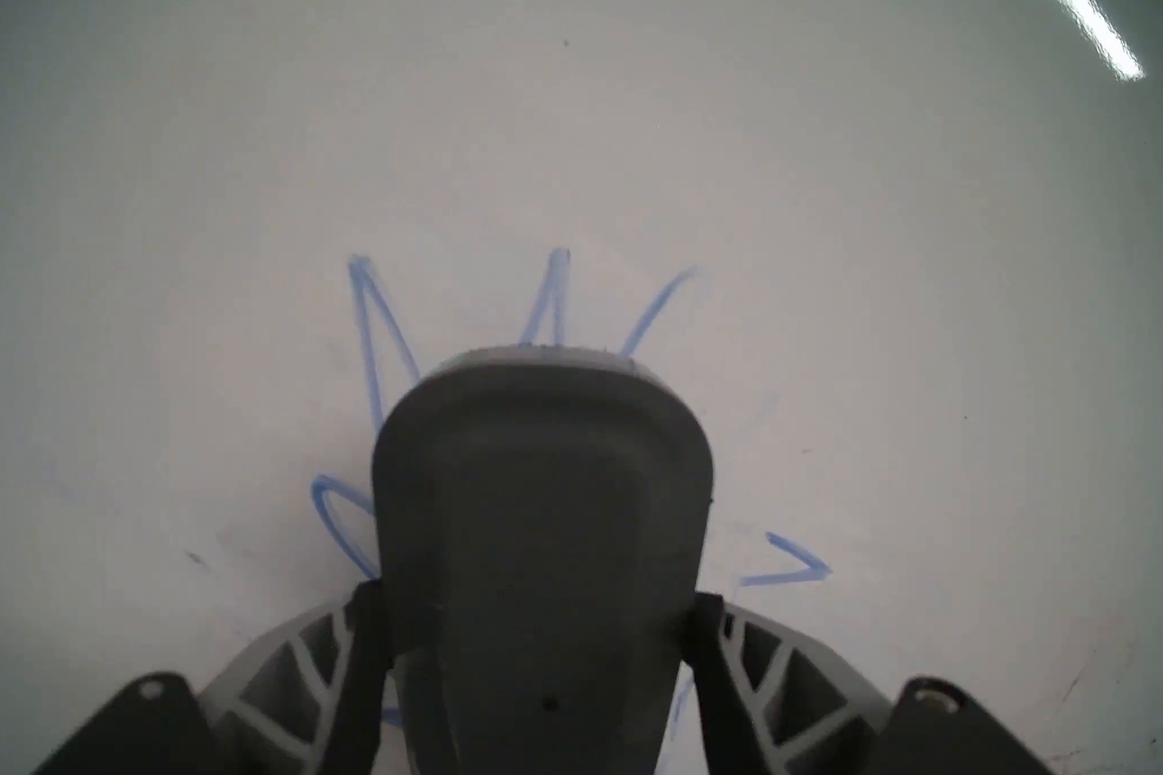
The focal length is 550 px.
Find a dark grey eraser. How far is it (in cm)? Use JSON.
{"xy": [540, 487], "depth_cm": 9.6}
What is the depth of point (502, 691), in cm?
10.9
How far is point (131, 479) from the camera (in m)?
0.143
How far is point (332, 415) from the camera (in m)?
0.140
